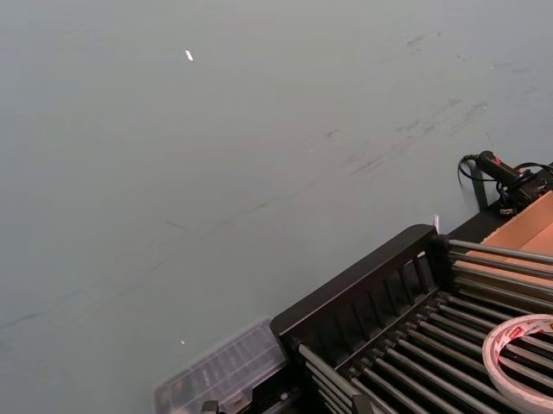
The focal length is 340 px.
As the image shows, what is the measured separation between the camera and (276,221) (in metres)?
0.440

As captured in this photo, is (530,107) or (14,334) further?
(530,107)

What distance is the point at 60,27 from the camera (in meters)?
0.320

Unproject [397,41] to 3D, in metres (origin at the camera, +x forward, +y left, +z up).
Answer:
(0.464, -0.161, 0.226)

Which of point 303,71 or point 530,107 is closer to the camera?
point 303,71

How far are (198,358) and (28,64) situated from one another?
0.374 meters

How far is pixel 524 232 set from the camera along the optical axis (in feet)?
1.524

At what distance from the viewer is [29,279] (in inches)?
14.15

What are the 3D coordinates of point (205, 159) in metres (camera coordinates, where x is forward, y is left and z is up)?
(0.395, 0.085, 0.054)

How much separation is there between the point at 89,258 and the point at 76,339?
9.8 centimetres

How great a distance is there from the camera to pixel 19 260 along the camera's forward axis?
0.353 metres

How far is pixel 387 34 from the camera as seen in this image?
454 millimetres

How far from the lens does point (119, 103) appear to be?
1.154ft

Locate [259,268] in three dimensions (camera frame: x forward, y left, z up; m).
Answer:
(0.445, 0.026, -0.080)

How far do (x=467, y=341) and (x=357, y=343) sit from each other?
119 millimetres

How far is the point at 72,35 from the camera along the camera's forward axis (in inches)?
12.77

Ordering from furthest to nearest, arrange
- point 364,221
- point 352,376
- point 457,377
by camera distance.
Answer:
1. point 364,221
2. point 352,376
3. point 457,377

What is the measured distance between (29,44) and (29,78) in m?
0.030

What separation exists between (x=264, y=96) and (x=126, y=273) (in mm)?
260

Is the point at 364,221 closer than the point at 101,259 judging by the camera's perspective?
No

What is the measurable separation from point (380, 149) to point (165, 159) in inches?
11.51

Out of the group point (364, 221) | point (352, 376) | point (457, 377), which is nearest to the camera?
point (457, 377)

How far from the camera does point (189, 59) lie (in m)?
0.363
